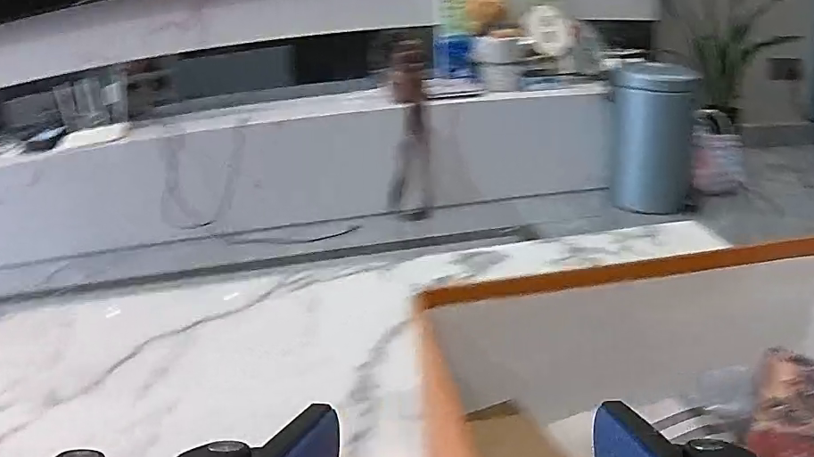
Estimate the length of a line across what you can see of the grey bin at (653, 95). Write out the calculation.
Actual size ≈ 21.5 cm
Edge pixels: (613, 138), (690, 138)
Size in the image = 690 - 613 = 77 px
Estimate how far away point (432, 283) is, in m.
0.616
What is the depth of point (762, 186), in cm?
201.7
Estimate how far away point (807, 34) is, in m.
2.275
